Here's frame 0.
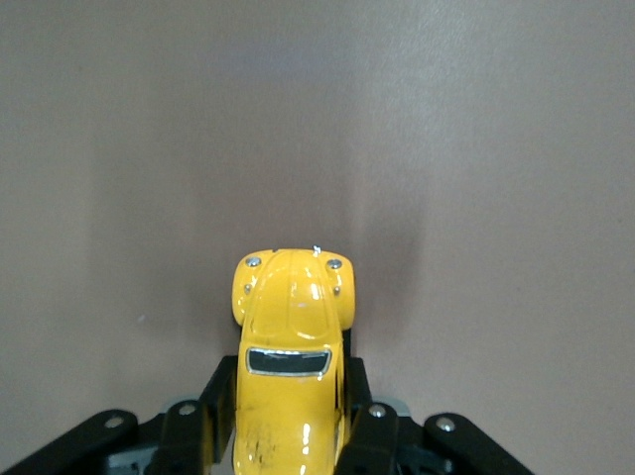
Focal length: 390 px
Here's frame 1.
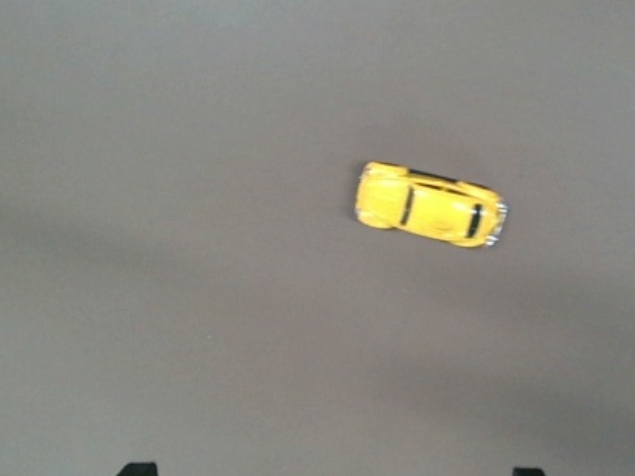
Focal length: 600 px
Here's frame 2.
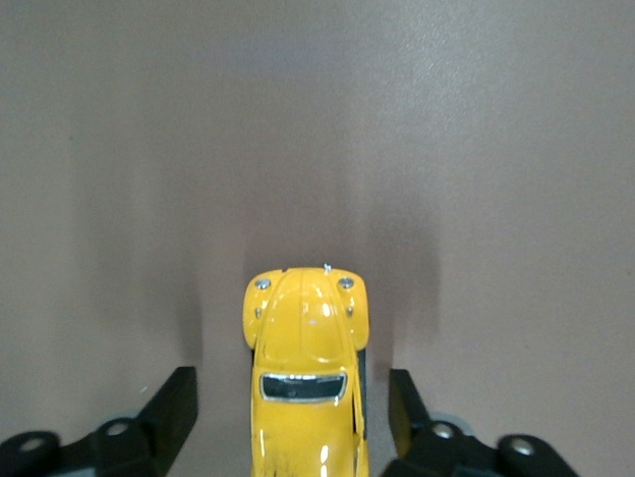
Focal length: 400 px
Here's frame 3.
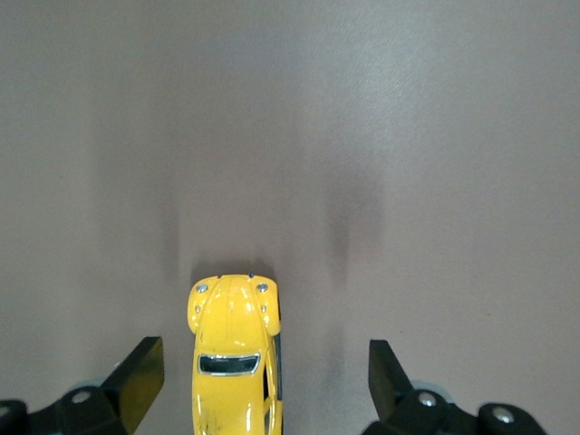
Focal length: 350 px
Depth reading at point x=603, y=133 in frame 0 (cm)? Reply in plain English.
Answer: Point x=603, y=133 in frame 0 lies at roughly 15.6 cm from the camera.
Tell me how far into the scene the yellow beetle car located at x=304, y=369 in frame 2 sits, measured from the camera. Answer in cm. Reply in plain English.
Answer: The yellow beetle car located at x=304, y=369 in frame 2 is at a depth of 12.9 cm.
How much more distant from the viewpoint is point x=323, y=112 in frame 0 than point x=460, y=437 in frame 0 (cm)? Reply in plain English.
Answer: Behind point x=460, y=437 in frame 0, at a greater camera distance, sits point x=323, y=112 in frame 0, by 5.6 cm.
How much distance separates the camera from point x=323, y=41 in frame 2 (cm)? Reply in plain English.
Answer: Along the camera's viewing axis, point x=323, y=41 in frame 2 is 15.7 cm out.
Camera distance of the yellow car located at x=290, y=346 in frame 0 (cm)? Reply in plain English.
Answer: The camera sees the yellow car located at x=290, y=346 in frame 0 at a depth of 12.7 cm.
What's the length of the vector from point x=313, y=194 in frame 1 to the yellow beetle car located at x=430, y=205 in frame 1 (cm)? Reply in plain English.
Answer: Measured point to point, point x=313, y=194 in frame 1 and the yellow beetle car located at x=430, y=205 in frame 1 are 9.6 cm apart.
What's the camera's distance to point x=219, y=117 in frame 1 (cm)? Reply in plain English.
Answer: The estimated depth of point x=219, y=117 in frame 1 from the camera is 46.3 cm.
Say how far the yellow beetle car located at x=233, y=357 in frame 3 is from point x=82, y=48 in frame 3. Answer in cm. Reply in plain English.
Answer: The actual distance between the yellow beetle car located at x=233, y=357 in frame 3 and point x=82, y=48 in frame 3 is close to 18.2 cm.
